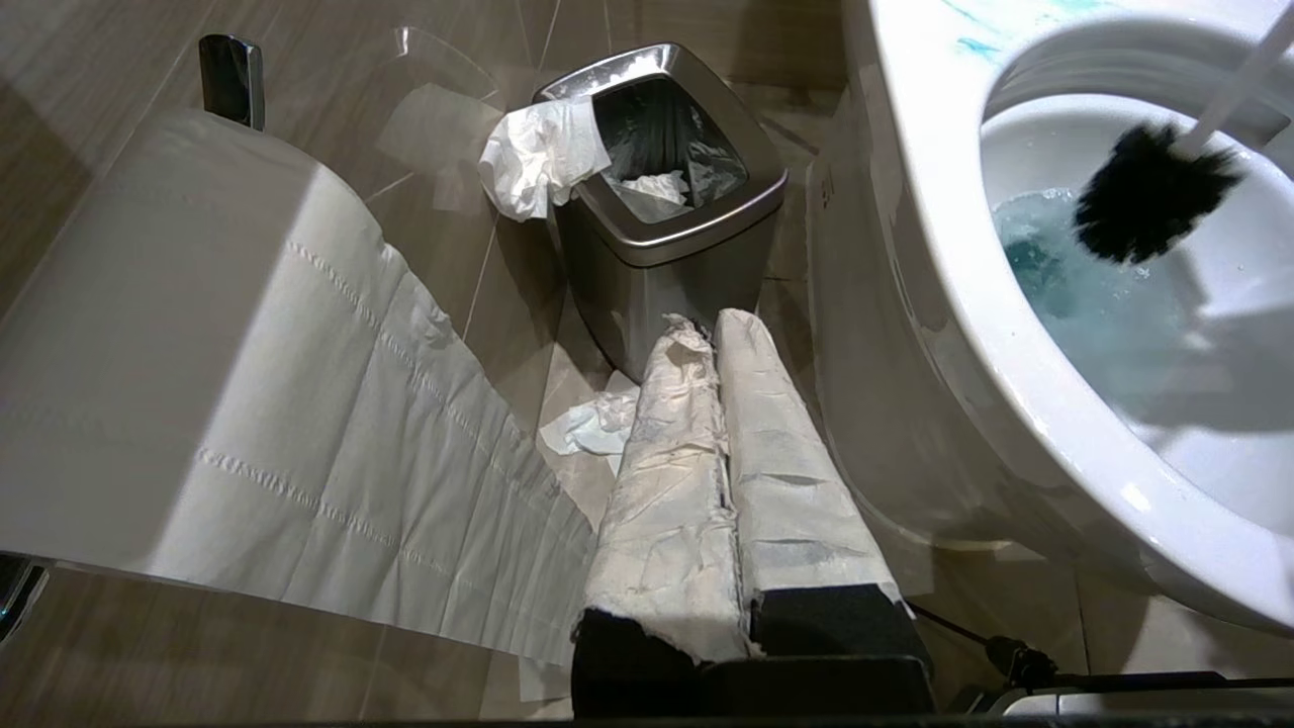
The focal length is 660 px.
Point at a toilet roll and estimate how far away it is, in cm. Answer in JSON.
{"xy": [267, 446], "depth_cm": 15.1}
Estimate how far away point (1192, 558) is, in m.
0.30
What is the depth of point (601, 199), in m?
0.56
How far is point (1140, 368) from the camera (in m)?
0.51
